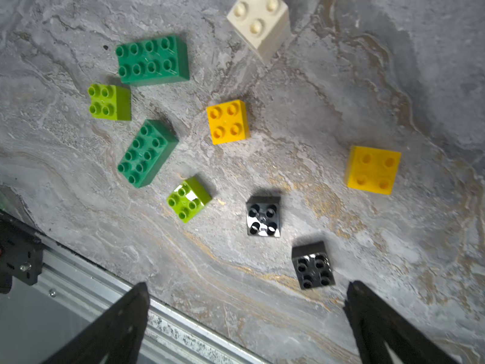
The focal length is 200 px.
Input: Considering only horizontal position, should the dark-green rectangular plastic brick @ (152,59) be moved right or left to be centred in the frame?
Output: right
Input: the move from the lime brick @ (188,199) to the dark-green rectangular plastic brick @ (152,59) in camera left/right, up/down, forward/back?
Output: left 2.8 centimeters, up 12.0 centimeters and back 1.7 centimeters
